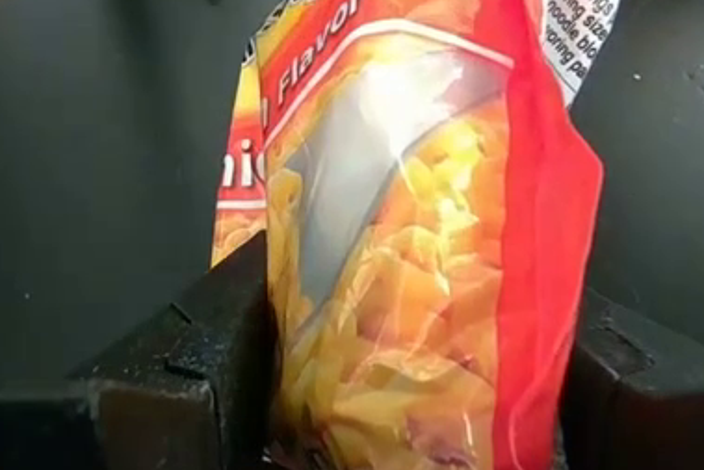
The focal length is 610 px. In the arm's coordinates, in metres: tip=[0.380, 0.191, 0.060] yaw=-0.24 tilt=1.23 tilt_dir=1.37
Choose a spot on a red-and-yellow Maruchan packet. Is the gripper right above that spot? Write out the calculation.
Red-and-yellow Maruchan packet: at (431, 38)
Where the gripper would land: (386, 266)
Offset right in the picture ≈ 0.007 m
Offset up in the picture ≈ -0.002 m
Picture right, in the arm's axes = (cos(yaw), sin(yaw)) = (cos(-0.24), sin(-0.24)) = (0.971, -0.238)
Picture up, in the arm's axes = (-sin(yaw), cos(yaw)) = (0.238, 0.971)
Move = offset right × picture right + offset up × picture up = 0.007 × (0.971, -0.238) + (-0.002) × (0.238, 0.971) = (0.006, -0.004) m
Target = tip + move = (0.380, 0.191) + (0.006, -0.004) = (0.386, 0.187) m
Distance to move = √(0.006² + (-0.004)²) = 0.007 m
Lined up (within 0.02 m)? 0.007 < 0.02, so yes
